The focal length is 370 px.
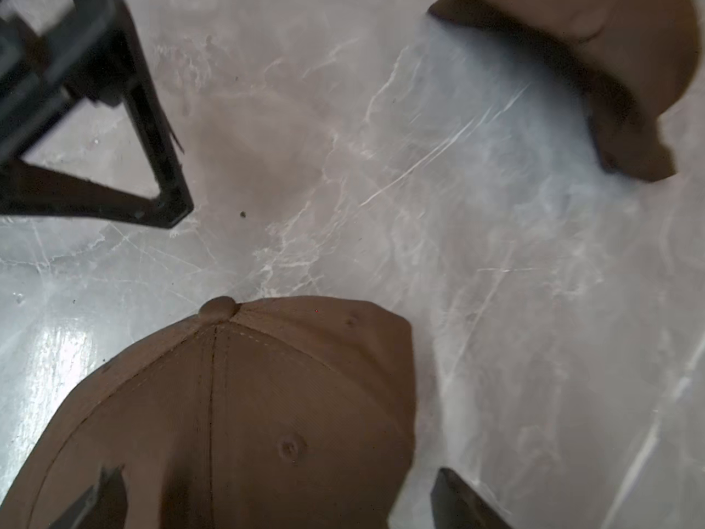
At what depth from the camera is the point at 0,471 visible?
14.9 centimetres

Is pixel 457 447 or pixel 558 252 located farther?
pixel 558 252

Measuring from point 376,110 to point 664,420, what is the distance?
265 mm

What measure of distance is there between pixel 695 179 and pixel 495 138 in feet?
0.543

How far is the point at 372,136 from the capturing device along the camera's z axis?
283mm

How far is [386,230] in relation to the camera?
260mm

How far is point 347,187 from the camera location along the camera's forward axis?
0.262m

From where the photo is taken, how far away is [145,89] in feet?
0.290

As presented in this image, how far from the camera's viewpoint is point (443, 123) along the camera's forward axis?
12.02 inches

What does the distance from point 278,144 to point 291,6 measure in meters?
0.126

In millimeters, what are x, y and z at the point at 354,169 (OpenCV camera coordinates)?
(-2, -62, 269)

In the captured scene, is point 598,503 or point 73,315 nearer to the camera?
point 73,315

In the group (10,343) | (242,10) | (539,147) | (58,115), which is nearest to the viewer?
(58,115)

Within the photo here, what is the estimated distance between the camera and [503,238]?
0.932ft

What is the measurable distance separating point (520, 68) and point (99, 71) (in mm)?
349

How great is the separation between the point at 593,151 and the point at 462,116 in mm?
107

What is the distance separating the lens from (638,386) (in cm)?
27.3

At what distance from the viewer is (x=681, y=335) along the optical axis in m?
0.296

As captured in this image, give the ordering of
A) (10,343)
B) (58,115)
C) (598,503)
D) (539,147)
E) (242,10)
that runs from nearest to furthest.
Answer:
(58,115)
(10,343)
(598,503)
(242,10)
(539,147)

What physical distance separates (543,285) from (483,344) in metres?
0.063

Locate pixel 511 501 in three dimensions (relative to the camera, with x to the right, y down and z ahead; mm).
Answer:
(85, 124, 224)

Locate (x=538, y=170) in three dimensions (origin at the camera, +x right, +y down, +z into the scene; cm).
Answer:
(13.4, -6.5, 31.4)
